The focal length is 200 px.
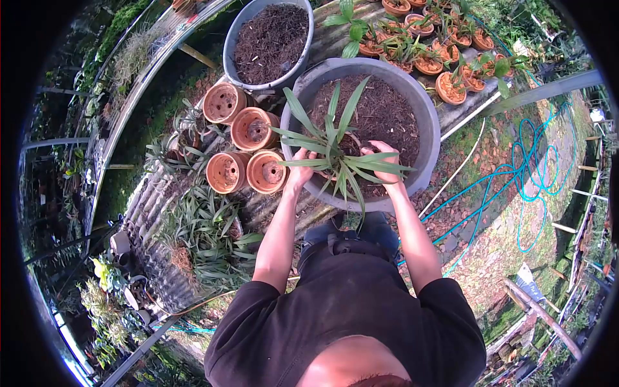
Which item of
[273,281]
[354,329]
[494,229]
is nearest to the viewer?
[354,329]

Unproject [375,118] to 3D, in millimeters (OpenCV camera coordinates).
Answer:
(189, -276, 632)

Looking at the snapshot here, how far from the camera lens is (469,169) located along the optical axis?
122.1cm

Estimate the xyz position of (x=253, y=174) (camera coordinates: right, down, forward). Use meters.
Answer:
(-0.247, -0.087, 0.698)

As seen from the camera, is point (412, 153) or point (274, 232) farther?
point (412, 153)

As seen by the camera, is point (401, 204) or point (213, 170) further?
point (213, 170)

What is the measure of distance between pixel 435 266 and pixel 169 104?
2223 mm

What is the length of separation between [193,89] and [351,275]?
195.1cm

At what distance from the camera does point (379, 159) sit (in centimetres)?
46.1

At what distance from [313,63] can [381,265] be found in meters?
0.86

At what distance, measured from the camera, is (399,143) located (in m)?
0.64

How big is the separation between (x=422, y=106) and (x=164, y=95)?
84.97 inches

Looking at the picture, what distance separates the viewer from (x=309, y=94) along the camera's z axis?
652 millimetres

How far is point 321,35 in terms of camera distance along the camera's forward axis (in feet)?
2.40

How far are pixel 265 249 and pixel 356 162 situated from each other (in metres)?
0.30

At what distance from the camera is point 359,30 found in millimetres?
462

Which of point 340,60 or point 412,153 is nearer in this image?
point 340,60

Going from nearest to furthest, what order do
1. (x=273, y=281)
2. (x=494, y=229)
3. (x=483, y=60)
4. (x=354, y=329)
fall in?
(x=354, y=329) → (x=273, y=281) → (x=483, y=60) → (x=494, y=229)

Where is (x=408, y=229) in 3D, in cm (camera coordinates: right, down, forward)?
(20.6, 7.2, 43.0)

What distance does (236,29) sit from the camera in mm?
562

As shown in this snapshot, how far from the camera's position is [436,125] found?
1.807 ft

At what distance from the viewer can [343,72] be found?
60.9cm

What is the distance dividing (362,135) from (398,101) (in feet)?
0.65
